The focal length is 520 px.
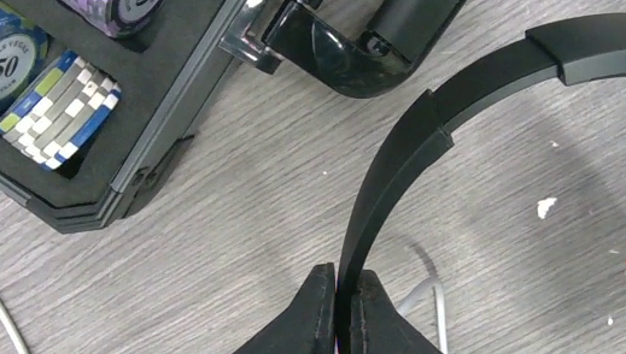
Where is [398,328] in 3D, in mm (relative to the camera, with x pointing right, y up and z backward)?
(16, -28, -95)

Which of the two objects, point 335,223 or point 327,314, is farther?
point 335,223

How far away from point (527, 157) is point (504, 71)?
0.131 metres

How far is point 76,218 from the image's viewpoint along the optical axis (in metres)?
0.190

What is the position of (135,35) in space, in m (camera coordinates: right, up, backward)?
(-0.060, 0.048, -0.187)

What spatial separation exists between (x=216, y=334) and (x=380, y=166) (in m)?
0.164

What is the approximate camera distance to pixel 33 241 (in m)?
0.251

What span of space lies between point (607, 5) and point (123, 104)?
0.620ft

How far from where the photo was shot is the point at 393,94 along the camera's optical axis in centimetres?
22.1

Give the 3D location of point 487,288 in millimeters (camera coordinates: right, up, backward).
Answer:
(80, -51, -228)

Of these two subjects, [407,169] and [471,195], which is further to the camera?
[471,195]

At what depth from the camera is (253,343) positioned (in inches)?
3.57

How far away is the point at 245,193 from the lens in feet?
0.772

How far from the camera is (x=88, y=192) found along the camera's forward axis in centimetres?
19.0

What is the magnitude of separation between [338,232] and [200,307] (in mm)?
75

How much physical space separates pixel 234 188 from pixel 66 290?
0.097 meters

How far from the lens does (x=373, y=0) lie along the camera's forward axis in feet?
0.708

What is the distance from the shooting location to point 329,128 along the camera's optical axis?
0.227 m

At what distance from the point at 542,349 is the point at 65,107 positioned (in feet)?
0.718

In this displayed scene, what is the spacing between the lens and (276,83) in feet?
0.744

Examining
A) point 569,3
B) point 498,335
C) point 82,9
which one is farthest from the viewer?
point 498,335

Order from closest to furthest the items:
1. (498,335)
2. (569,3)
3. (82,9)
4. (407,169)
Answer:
1. (407,169)
2. (82,9)
3. (569,3)
4. (498,335)
